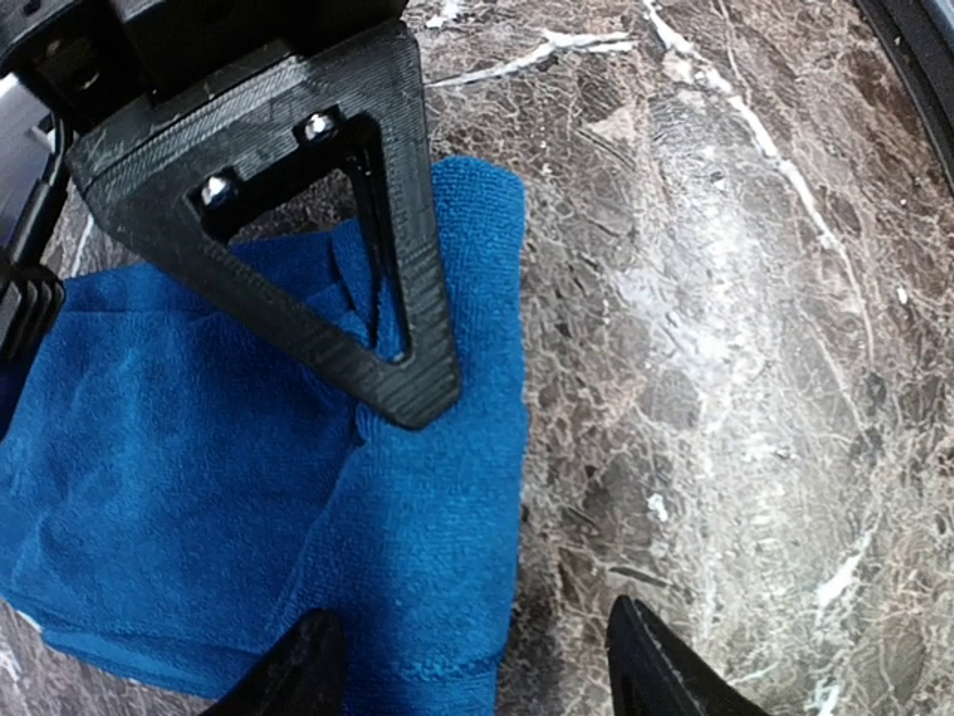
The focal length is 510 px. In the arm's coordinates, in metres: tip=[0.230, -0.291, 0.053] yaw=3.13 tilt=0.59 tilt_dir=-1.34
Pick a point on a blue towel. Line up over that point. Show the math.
Blue towel: at (200, 495)
Spot straight below the gripper: (478, 626)
Gap right in the picture ≈ -0.086 m
Gap up in the picture ≈ 0.022 m
Picture right, in the arm's axes = (cos(yaw), sin(yaw)) = (cos(3.13), sin(3.13)) = (-1.000, 0.012)
Picture up, in the arm's axes = (-sin(yaw), cos(yaw)) = (-0.012, -1.000)
Move = gap right * picture right + gap up * picture up = -0.086 * (-1.000, 0.012) + 0.022 * (-0.012, -1.000) = (0.086, -0.023) m
Target = tip + move = (0.230, -0.291) + (0.086, -0.023) = (0.316, -0.314) m
Distance to move = sqrt(0.086^2 + (-0.023)^2) = 0.089 m
Lined up before moving (within 0.02 m)? 0.089 >= 0.02, so no
